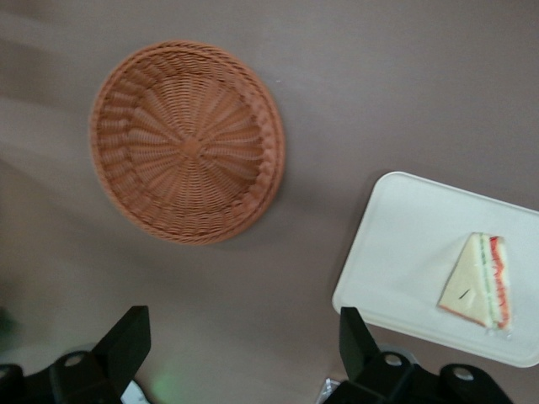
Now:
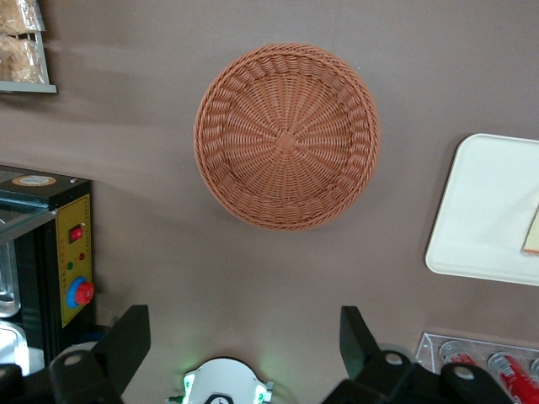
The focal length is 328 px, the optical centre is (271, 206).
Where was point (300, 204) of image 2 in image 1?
[202, 216]
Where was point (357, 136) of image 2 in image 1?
[265, 153]
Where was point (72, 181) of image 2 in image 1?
out of view
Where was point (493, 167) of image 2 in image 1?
[412, 211]
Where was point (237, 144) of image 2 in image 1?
[142, 142]
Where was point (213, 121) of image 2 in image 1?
[115, 113]
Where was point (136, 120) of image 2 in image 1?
[42, 100]
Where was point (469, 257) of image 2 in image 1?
[381, 303]
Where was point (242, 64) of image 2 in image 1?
[145, 56]
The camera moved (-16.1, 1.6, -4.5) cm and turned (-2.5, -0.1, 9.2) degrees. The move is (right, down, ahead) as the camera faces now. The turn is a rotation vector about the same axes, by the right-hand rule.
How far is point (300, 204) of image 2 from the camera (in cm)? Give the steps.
Same point in image 1: (202, 216)
Lens distortion: small
With the camera's turn undone = (202, 216) rotated by (2.5, 0.1, -9.2) degrees = (204, 213)
Shift in x = 204 - 300 = -96 px
Pixels from centre = 204 - 271 = -67 px
Depth = (focal length × move right - pixels from centre × move ahead) / shift = (328 × (-16.1) - (-67) × (-4.5)) / (-96) = (-5280.8 - 301.5) / (-96) = -5582.3 / (-96) = 58.1 cm
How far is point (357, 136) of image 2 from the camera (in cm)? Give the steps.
Same point in image 1: (265, 153)
Lens distortion: small
With the camera's turn undone = (265, 153) rotated by (2.5, 0.1, -9.2) degrees = (256, 140)
Shift in x = 256 - 357 = -101 px
Pixels from centre = 256 - 271 = -15 px
Depth = (focal length × move right - pixels from centre × move ahead) / shift = (328 × (-16.1) - (-15) × (-4.5)) / (-101) = (-5280.8 - 67.5) / (-101) = -5348.3 / (-101) = 53.0 cm
